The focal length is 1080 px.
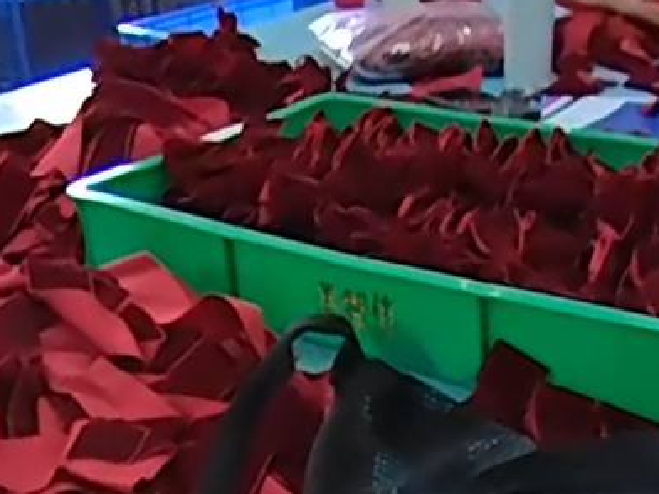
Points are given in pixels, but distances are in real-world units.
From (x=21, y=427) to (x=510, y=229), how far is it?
41.3 cm

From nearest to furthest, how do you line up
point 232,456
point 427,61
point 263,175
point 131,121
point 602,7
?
1. point 232,456
2. point 263,175
3. point 131,121
4. point 427,61
5. point 602,7

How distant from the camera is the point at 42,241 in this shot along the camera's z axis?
95.3 cm

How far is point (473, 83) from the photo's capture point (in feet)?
4.760

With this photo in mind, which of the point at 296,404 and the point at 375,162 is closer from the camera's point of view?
the point at 296,404

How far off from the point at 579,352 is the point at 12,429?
1.074 feet

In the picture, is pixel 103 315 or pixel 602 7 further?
pixel 602 7

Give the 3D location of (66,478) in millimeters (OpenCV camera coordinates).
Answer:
(-134, 118, 556)

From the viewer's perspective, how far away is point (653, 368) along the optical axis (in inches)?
24.26

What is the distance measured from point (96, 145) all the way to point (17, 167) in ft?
0.235

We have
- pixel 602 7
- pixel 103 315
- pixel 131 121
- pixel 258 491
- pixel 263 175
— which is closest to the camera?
pixel 258 491

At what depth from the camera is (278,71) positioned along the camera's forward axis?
138.6 cm

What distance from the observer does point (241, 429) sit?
477 mm

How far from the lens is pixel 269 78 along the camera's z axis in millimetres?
1369

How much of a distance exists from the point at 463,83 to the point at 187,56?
369 mm

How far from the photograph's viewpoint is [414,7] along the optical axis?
6.763 feet

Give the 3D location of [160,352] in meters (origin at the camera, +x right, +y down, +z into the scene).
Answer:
(-0.103, 0.064, 0.662)

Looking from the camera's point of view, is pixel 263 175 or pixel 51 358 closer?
pixel 51 358

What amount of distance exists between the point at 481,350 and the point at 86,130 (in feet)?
1.642

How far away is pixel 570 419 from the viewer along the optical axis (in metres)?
0.632

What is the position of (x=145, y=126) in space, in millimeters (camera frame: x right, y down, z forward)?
(-164, -108, 980)

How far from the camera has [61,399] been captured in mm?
616

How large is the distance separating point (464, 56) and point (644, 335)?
98.2cm
